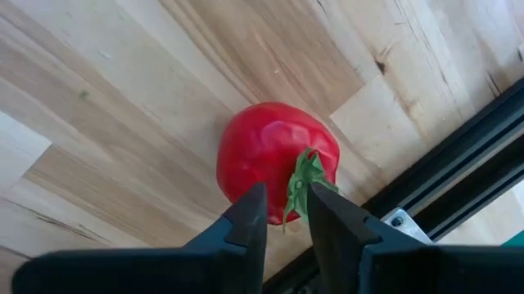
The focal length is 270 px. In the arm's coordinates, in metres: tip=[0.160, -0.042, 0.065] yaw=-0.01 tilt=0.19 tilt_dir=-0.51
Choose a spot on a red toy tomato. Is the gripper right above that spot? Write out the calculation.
Red toy tomato: pixel (274, 163)
Going straight down, the gripper lands at: (281, 167)
Gap right in the picture ≈ -0.003 m
Gap up in the picture ≈ 0.002 m
Picture right, in the arm's axes = (cos(yaw), sin(yaw)) = (cos(-0.01), sin(-0.01)) = (1.000, -0.010)
Picture up, in the arm's axes = (-sin(yaw), cos(yaw)) = (0.010, 1.000)
Move = gap right × picture right + gap up × picture up = -0.003 × (1.000, -0.010) + 0.002 × (0.010, 1.000) = (-0.003, 0.002) m
Target = tip + move = (0.160, -0.042) + (-0.003, 0.002) = (0.157, -0.040) m
Distance to move = √((-0.003)² + 0.002²) = 0.004 m
Lined up (within 0.02 m)? 0.004 < 0.02, so yes
